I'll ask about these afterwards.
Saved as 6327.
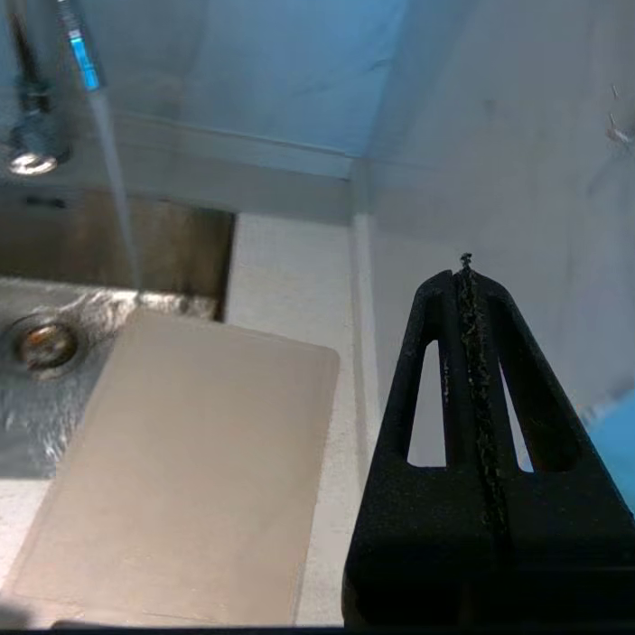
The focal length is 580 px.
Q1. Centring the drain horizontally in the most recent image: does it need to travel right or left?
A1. Right.

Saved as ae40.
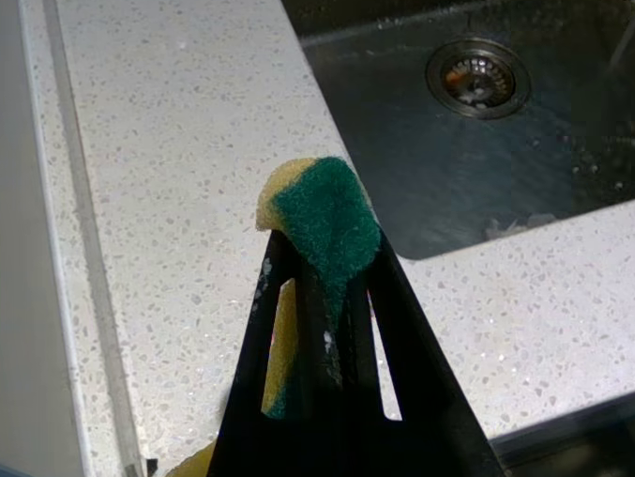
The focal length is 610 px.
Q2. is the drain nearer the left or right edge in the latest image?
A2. Right.

